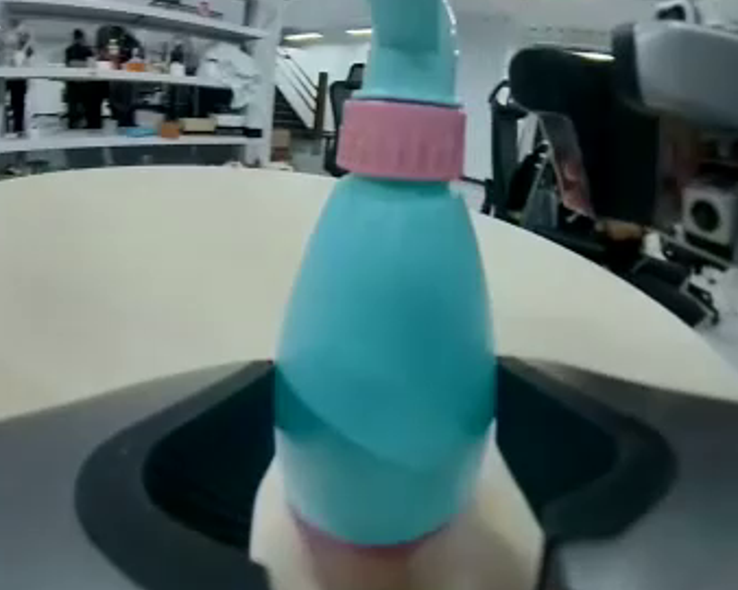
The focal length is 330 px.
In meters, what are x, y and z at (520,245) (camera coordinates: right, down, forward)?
(0.215, -0.062, 0.440)

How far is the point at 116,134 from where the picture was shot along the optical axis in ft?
5.25

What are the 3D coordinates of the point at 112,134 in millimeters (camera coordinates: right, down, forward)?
(-1624, -891, 1585)

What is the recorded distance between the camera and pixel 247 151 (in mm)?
2550

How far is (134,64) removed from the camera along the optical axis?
4.915 ft

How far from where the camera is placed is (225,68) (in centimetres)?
180.6

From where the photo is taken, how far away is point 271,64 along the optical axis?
2098 mm

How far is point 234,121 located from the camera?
2.04 m

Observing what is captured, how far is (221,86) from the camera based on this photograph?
1843 millimetres

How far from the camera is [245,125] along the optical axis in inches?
87.66

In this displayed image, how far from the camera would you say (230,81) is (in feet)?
6.08

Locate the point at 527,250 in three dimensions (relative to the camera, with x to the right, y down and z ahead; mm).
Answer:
(220, -54, 430)
